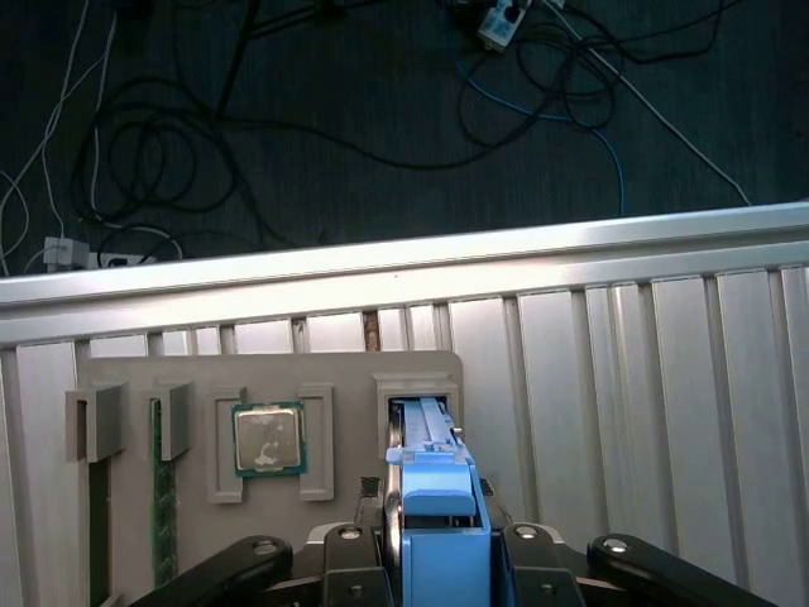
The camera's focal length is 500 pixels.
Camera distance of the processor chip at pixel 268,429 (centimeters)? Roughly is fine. ~26 cm.
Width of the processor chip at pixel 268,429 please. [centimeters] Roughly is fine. ~3 cm.
